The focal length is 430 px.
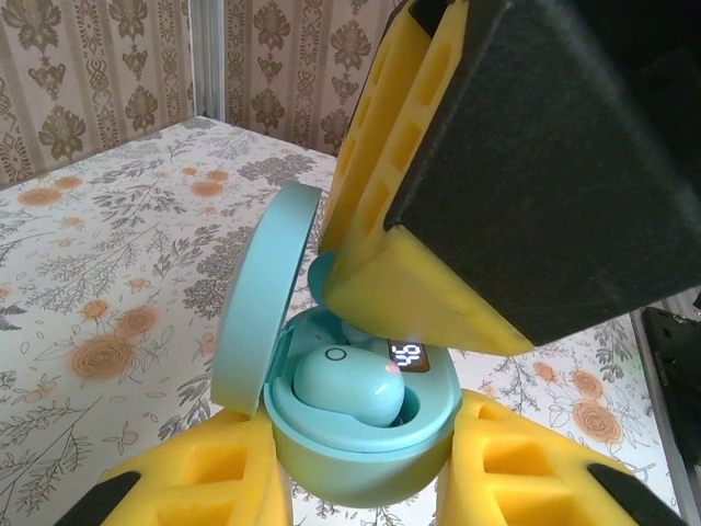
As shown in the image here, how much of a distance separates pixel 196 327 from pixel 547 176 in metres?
0.35

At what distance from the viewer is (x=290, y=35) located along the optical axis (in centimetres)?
69.3

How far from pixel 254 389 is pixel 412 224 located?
0.115 feet

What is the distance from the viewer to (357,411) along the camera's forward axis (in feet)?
0.24

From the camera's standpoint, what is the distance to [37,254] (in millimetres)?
404

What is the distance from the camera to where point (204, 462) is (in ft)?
0.22

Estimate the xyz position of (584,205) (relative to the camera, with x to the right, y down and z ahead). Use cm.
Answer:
(3.2, -0.8, 5.9)

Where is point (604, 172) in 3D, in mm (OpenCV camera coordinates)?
(33, -12, 56)

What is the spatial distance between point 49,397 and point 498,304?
1.101 ft

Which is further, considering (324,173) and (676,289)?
(324,173)

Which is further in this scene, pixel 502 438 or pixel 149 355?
pixel 149 355

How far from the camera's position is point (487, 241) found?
62mm

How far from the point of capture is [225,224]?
19.47 inches

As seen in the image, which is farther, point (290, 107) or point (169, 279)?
point (290, 107)

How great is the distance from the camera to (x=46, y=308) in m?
0.35

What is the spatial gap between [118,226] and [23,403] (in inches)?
8.76

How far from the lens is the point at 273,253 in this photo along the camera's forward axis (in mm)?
63

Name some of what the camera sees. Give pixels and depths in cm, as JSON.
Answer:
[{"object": "little number screen", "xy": [408, 353], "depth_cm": 9.4}, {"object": "teal case", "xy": [362, 477], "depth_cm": 7.0}, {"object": "open lid", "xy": [264, 297], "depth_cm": 6.1}]
